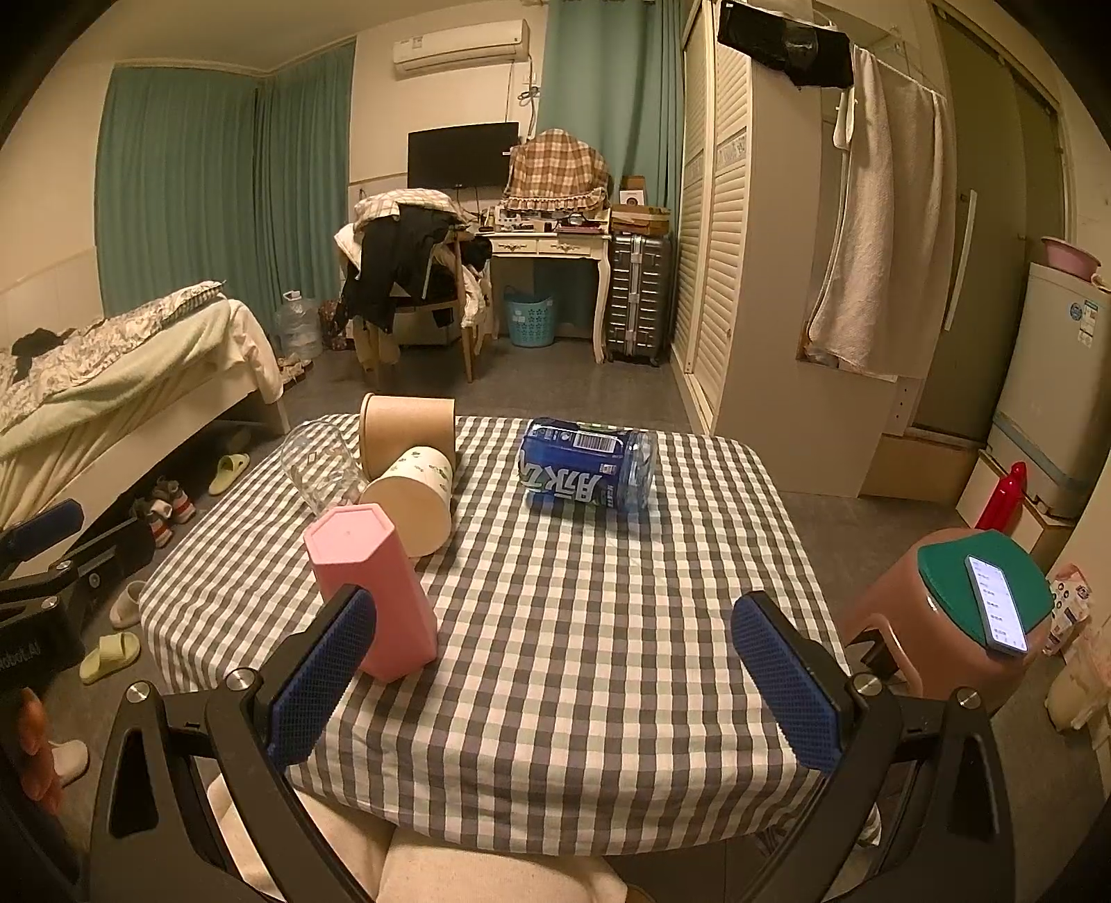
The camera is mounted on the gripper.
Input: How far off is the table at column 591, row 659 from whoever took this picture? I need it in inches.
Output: 9.6 inches.
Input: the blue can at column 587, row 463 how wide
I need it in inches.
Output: 2.6 inches.
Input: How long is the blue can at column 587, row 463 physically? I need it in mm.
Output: 112 millimetres.
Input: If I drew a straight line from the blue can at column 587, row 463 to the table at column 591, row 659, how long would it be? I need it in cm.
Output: 15.5 centimetres.
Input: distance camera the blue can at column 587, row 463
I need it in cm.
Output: 34.1 centimetres.
